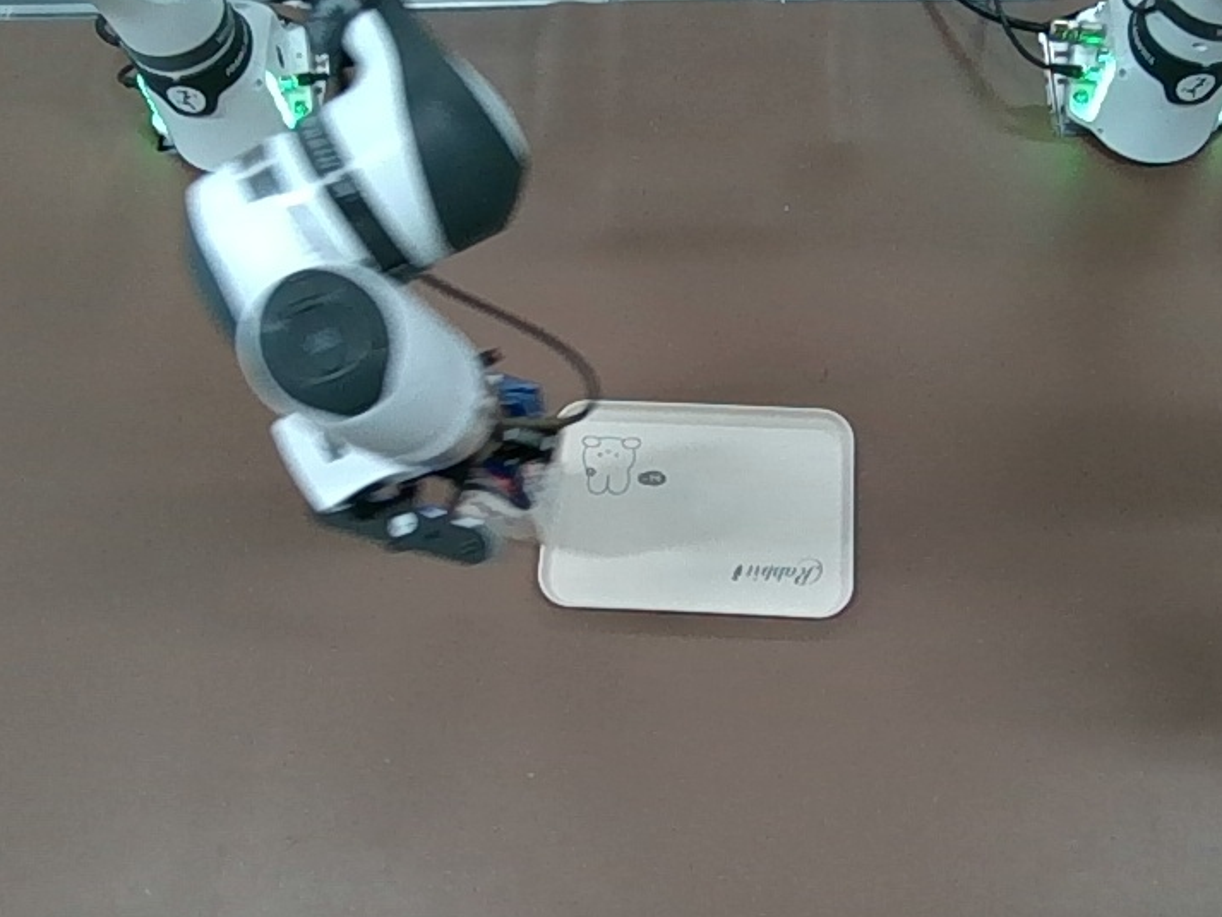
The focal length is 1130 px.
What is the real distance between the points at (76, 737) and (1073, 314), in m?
1.085
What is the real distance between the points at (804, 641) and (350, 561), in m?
0.456
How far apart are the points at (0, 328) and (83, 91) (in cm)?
31.9
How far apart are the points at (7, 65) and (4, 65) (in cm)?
0.4
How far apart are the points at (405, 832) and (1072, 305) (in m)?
0.861
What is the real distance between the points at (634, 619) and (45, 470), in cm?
63.1
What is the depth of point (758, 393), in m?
1.177
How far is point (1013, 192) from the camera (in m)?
1.259
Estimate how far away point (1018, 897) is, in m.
0.999
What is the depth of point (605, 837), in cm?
102.5
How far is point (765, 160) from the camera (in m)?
1.270
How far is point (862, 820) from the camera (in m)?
1.023
